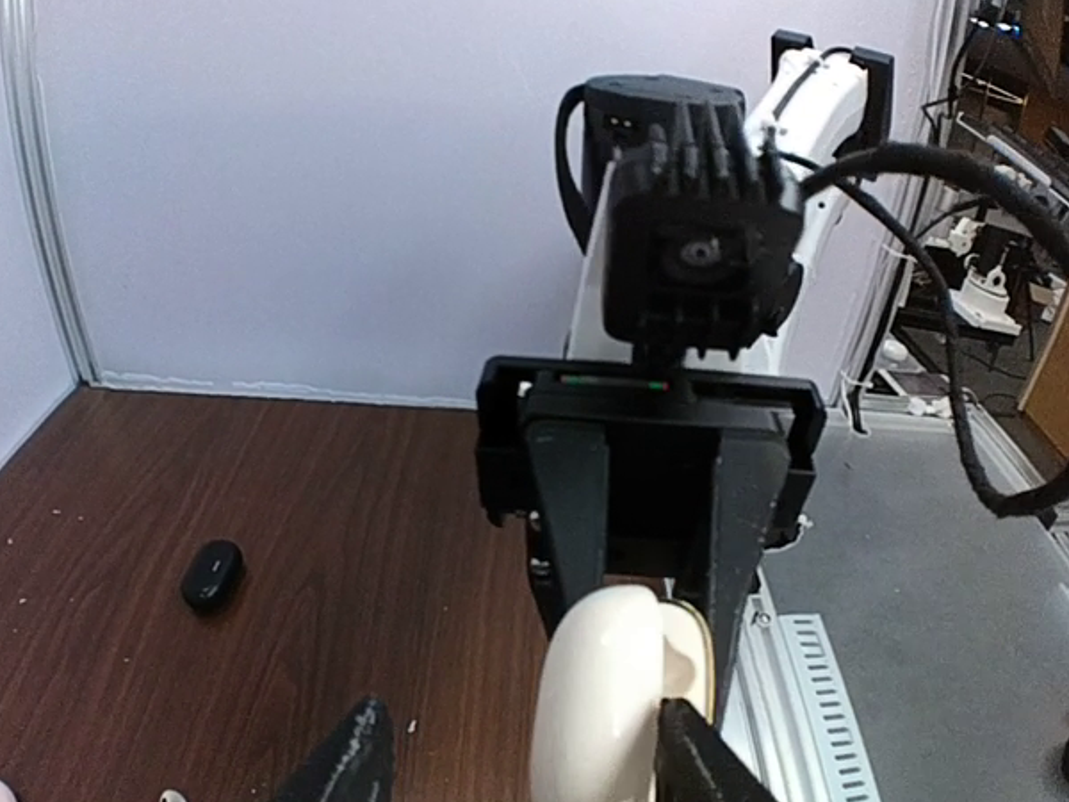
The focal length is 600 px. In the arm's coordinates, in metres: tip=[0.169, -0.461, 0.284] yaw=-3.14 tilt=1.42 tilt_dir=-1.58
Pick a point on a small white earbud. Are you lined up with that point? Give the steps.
Small white earbud: at (171, 801)
Where the gripper would land, going straight down: (522, 747)
Gap right in the image ≈ -0.205 m
Gap up in the image ≈ 0.049 m (measured parallel to the ground, though from here the point appears below the landing spot)
Image right, in the arm's axes = (cos(yaw), sin(yaw)) = (cos(-3.14), sin(-3.14)) = (-1.000, -0.002)
Image up, in the arm's axes = (-sin(yaw), cos(yaw)) = (0.002, -1.000)
Move = gap right * image right + gap up * image up = -0.205 * (-1.000, -0.002) + 0.049 * (0.002, -1.000) = (0.205, -0.049) m
Target = tip + move = (0.169, -0.461) + (0.205, -0.049) = (0.374, -0.510) m
Length of the move = sqrt(0.205^2 + (-0.049)^2) = 0.211 m
Lined up (within 0.02 m)? 0.211 >= 0.02, so no
